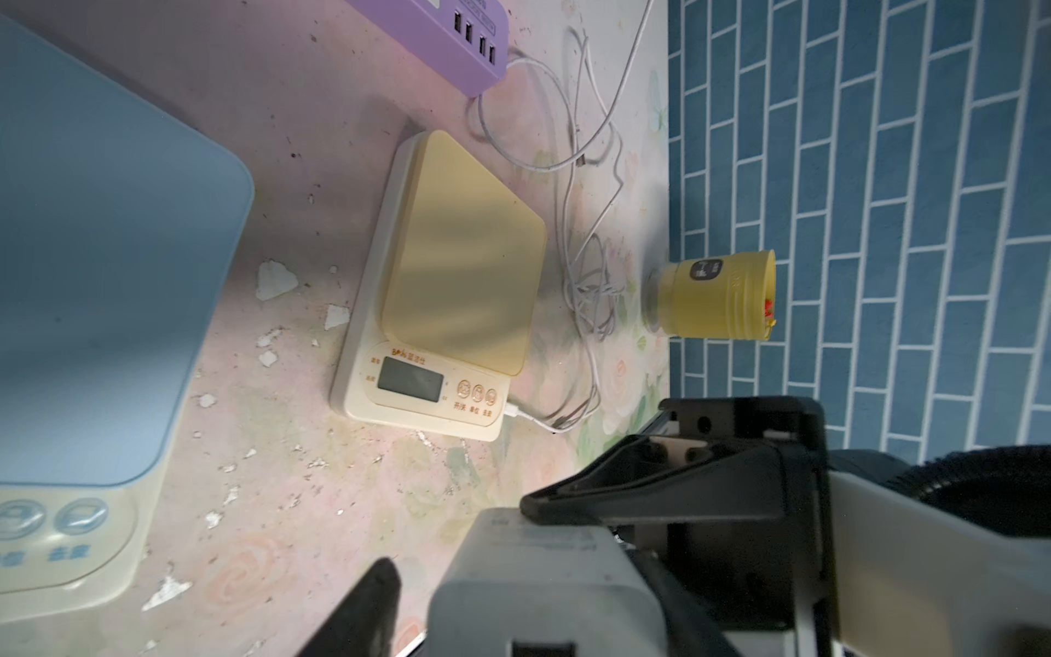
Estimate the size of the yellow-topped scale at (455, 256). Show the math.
Physical span ≈ 17.0 cm
Opposite edges: (412, 429), (484, 167)
Span in the image = √((484 - 412)² + (429 - 167)²) = 272 px
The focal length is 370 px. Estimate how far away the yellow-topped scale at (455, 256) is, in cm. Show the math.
Distance = focal length · physical span / span in the image = 370 · 17.0 / 272 = 23.1 cm
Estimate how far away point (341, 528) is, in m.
0.23
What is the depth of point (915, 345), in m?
0.51
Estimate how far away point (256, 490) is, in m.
0.19
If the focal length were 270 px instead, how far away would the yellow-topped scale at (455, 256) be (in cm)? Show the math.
Distance = focal length · physical span / span in the image = 270 · 17.0 / 272 = 16.9 cm
